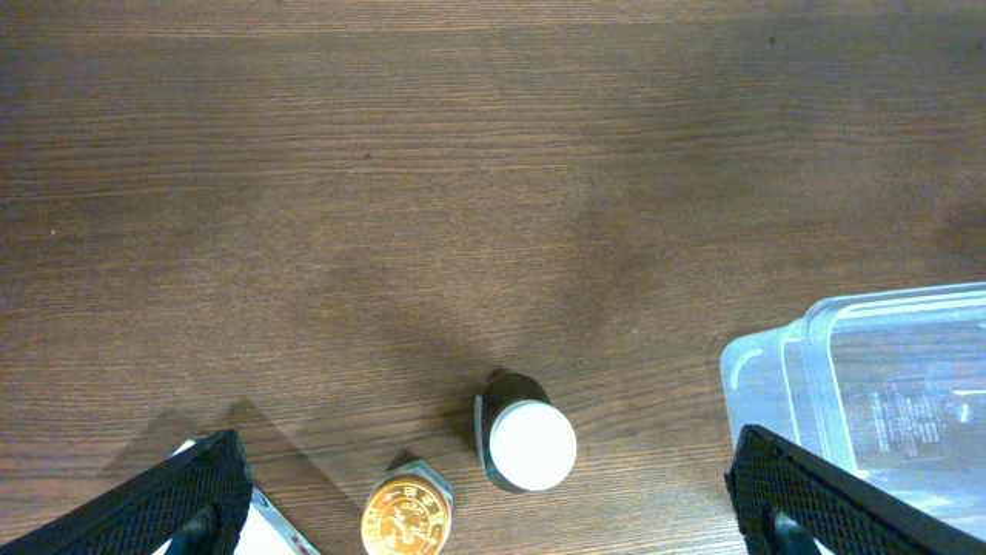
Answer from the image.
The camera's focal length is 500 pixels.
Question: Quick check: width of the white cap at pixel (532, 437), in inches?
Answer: Approx. 1.2 inches.

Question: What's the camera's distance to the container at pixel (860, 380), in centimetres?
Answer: Approx. 30.5 centimetres.

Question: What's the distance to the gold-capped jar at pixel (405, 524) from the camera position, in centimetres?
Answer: Approx. 22.1 centimetres.

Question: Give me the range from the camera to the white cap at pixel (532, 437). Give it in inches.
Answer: Approx. 6.9 inches.

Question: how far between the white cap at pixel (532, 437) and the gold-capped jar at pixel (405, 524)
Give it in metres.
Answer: Approx. 0.087 metres.

